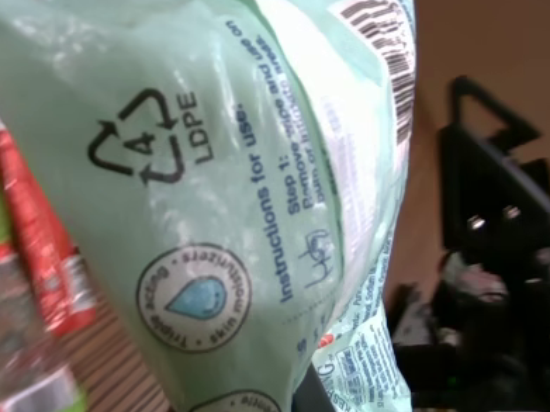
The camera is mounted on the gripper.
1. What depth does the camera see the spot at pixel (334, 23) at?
3.4 in
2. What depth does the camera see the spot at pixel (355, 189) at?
3.1 in
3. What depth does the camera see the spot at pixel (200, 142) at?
2.4 in
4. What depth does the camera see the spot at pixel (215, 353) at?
2.5 in
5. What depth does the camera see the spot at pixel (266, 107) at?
2.6 in
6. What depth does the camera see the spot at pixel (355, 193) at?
3.1 in
